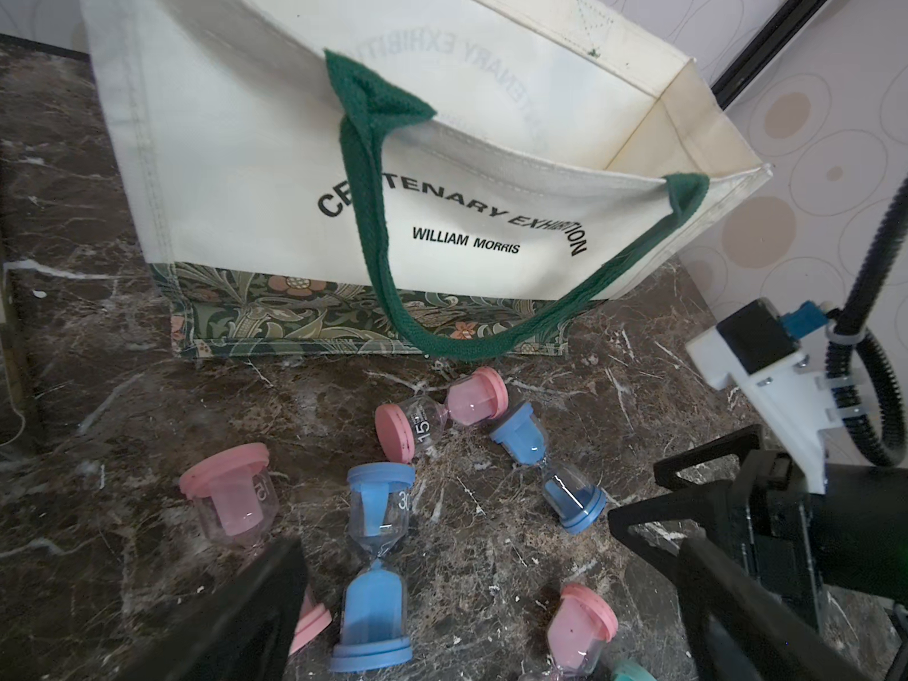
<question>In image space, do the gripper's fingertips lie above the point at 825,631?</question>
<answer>Yes.</answer>
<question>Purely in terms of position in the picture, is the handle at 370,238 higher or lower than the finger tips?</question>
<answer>In the picture, the handle at 370,238 appears higher than the finger tips.</answer>
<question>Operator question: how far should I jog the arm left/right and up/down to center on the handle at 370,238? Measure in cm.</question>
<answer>5 centimetres to the left and 5 centimetres up, roughly.</answer>
